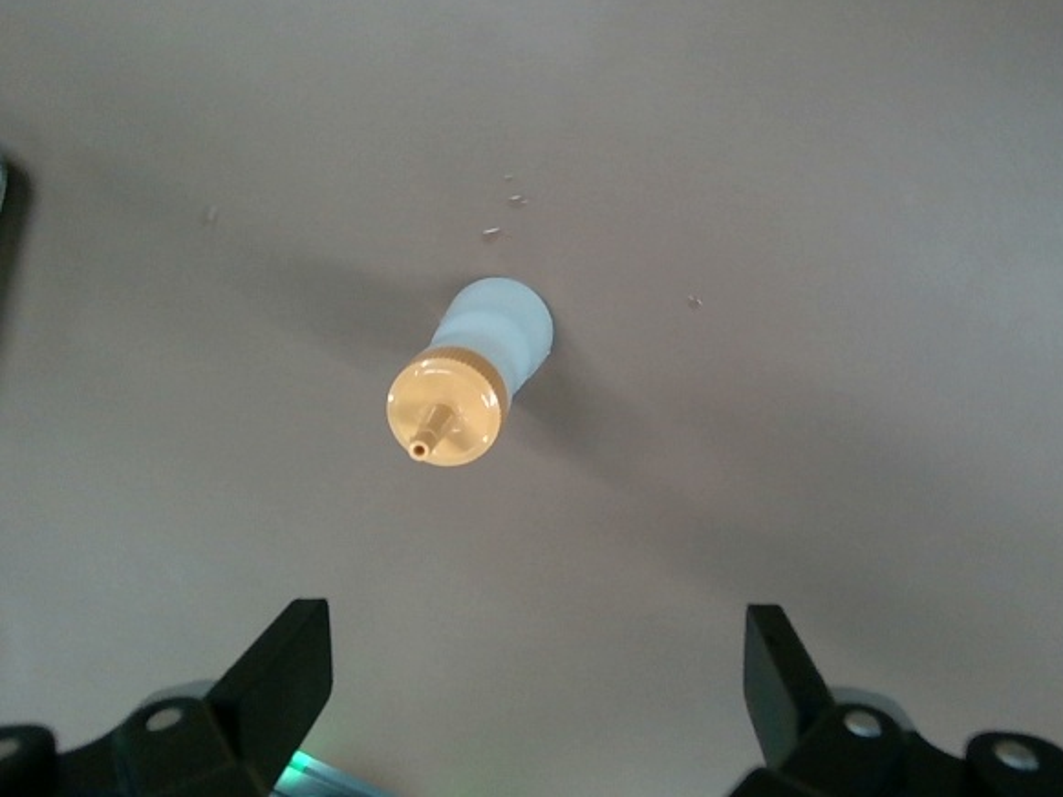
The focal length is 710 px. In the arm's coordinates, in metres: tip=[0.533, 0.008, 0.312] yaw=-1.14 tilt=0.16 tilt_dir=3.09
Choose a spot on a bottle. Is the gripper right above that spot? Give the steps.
Bottle: pixel (449, 403)
Where the gripper would land: (604, 329)
Offset right in the picture ~ -0.062 m
Offset up in the picture ~ 0.001 m
Picture right, in the arm's axes = (cos(yaw), sin(yaw)) = (cos(-1.14), sin(-1.14)) = (0.418, -0.909)
Picture up, in the arm's axes = (-sin(yaw), cos(yaw)) = (0.909, 0.418)
Move = offset right * picture right + offset up * picture up = -0.062 * (0.418, -0.909) + 0.001 * (0.909, 0.418) = (-0.025, 0.057) m
Target = tip + move = (0.533, 0.008) + (-0.025, 0.057) = (0.508, 0.065) m
Distance to move = sqrt((-0.025)**2 + 0.057**2) = 0.062 m
Lined up (within 0.02 m)? 0.062 >= 0.02, so no
